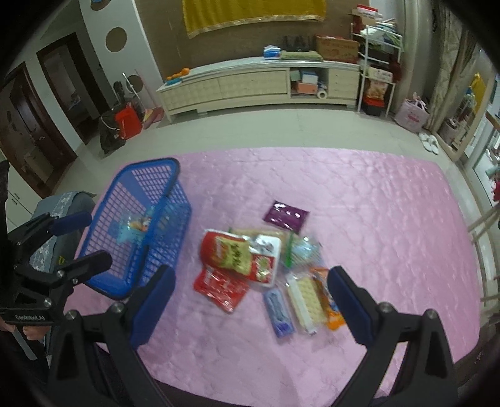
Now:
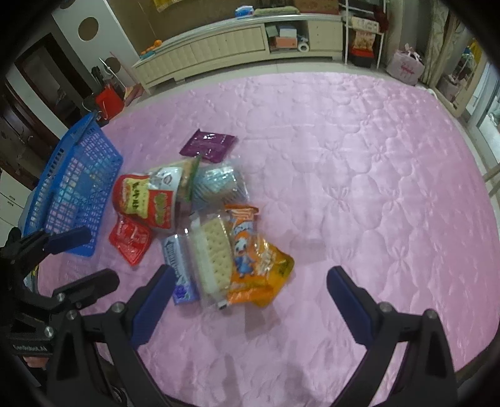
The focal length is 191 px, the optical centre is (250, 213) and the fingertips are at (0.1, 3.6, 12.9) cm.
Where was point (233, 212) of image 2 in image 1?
[318, 273]
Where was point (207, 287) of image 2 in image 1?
[305, 323]
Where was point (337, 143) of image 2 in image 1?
[374, 223]
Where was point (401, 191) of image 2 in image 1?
[410, 255]
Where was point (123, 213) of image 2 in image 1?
[214, 266]
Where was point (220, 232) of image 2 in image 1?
[311, 287]
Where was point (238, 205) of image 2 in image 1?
[320, 268]
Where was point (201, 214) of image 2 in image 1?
[294, 274]
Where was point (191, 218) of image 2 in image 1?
[287, 277]
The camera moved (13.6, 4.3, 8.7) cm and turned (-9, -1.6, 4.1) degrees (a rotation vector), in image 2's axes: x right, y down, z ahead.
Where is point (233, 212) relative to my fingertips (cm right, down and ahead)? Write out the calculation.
Same point in image 1: (318, 273)
Lens distortion: too large to triangulate
Estimated depth: about 19.4 cm
Right of the camera = (x - centre x) * depth / focal length = (233 - 250) * 19.4 / 191 = -1.7 cm
Down from the camera = (y - centre y) * depth / focal length = (212 - 213) * 19.4 / 191 = -0.1 cm
Offset = (right, down, depth) - fingertips = (-1.7, -0.1, 19.4) - (0.1, 3.6, 12.9) = (-1.8, -3.7, 6.5) cm
Between the fingers? no
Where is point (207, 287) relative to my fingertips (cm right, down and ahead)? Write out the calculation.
Same point in image 1: (305, 323)
Lens distortion: too large to triangulate
Estimated depth: about 17.3 cm
Right of the camera: about -4.1 cm
Down from the camera: about 7.3 cm
Offset = (right, down, depth) - fingertips = (-4.1, 7.3, 17.3) - (0.1, 3.6, 12.9) = (-4.2, 3.7, 4.4) cm
Between the fingers? no
